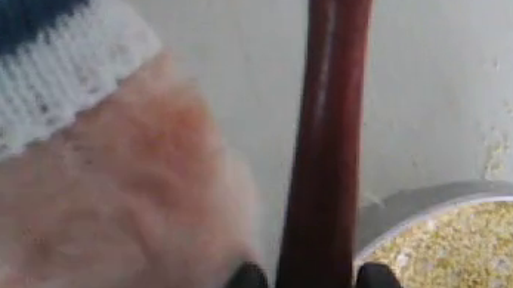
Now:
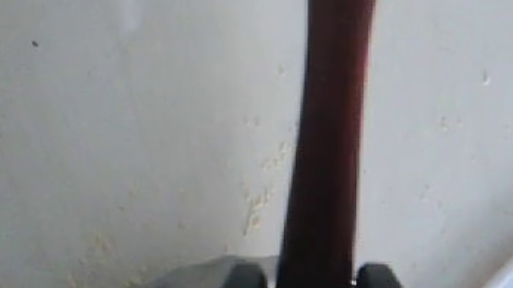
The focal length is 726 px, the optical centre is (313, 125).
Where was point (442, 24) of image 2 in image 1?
out of view
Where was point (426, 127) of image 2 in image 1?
out of view
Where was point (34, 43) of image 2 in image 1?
out of view
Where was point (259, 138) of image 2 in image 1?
[498, 81]
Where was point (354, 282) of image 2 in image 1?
on the gripper
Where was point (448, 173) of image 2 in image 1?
out of view
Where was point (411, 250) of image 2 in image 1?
out of view
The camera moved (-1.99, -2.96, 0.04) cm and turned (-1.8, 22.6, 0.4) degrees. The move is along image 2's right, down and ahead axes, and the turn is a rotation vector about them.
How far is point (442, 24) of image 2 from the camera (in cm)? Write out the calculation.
Match in image 1: out of view, so can't triangulate
Depth ≈ 32.8 cm
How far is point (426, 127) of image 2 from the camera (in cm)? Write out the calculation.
Match in image 1: out of view, so can't triangulate
Depth ≈ 33.3 cm
